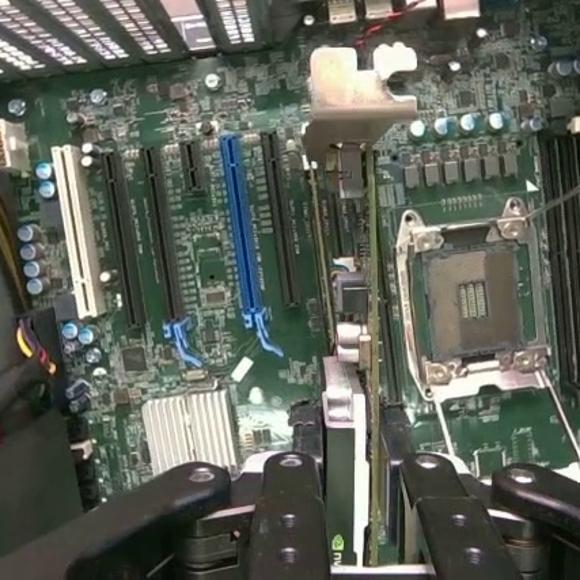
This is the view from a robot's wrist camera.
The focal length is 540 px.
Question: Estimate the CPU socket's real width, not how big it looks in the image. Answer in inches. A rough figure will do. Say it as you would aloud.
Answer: three inches

